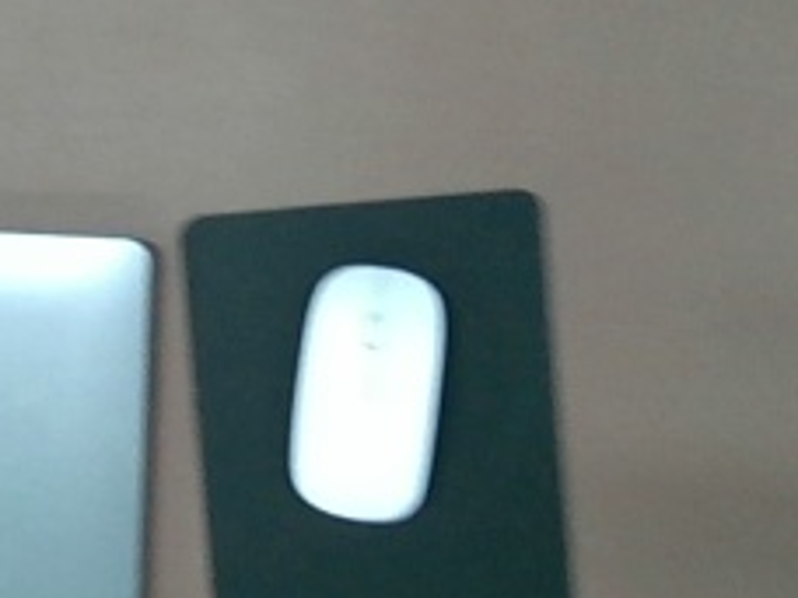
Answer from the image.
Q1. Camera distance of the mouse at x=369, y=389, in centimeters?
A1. roughly 59.0 centimeters

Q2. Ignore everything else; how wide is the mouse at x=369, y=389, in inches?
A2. roughly 2.5 inches

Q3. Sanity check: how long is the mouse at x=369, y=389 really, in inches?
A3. roughly 4.4 inches

